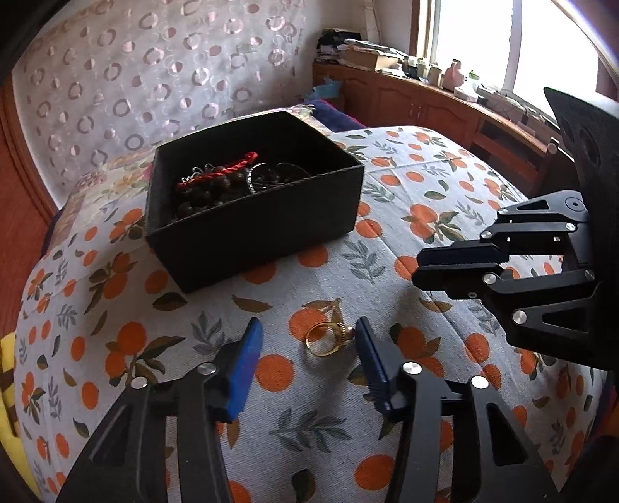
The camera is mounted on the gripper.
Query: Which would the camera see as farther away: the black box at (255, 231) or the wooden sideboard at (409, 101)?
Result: the wooden sideboard
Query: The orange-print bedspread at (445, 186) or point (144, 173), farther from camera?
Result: point (144, 173)
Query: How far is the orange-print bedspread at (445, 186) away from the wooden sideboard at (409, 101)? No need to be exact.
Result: about 1334 mm
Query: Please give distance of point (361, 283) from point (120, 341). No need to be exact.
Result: about 168 mm
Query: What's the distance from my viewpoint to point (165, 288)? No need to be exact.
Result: about 144 mm
